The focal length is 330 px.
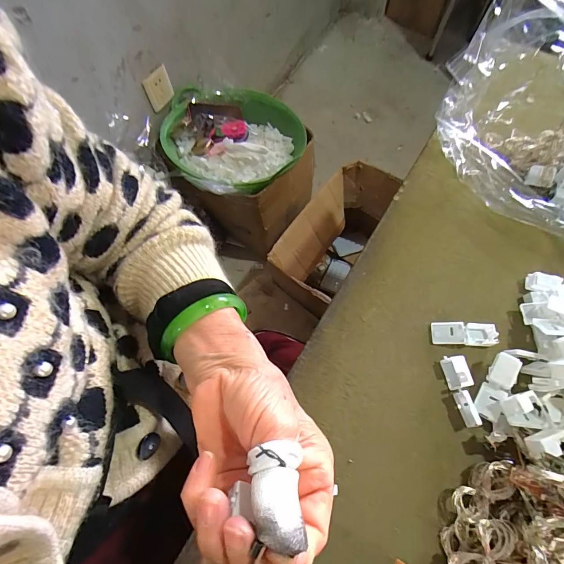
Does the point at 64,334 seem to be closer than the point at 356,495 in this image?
Yes

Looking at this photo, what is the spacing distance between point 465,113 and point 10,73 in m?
0.411

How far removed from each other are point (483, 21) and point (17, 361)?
1.526 ft

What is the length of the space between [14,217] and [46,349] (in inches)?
2.79

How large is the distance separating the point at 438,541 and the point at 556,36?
0.482 m

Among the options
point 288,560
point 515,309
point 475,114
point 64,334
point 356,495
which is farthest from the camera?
point 475,114

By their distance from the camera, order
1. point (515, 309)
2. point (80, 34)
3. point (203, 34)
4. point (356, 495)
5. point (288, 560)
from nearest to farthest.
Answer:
1. point (288, 560)
2. point (356, 495)
3. point (515, 309)
4. point (80, 34)
5. point (203, 34)

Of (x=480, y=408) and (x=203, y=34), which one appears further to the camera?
(x=203, y=34)

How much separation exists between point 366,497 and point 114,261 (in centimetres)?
28.0

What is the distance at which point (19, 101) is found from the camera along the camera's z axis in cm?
17.1

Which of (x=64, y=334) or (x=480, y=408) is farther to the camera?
(x=480, y=408)

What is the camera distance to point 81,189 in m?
0.236

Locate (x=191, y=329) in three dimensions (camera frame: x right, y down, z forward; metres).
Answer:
(-0.066, 0.035, 0.248)

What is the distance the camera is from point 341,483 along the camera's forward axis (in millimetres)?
255

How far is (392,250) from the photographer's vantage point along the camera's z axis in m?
0.339

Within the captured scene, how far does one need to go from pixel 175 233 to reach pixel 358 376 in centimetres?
20.1

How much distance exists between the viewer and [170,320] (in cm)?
25.3

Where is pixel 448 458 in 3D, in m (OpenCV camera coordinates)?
(0.132, 0.140, 0.260)

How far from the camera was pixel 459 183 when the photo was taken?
372 mm

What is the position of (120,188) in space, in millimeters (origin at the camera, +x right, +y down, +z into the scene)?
(-128, -74, 271)

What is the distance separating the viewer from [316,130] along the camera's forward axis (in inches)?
52.78

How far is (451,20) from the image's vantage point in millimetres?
1550

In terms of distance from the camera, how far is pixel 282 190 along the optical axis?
931mm
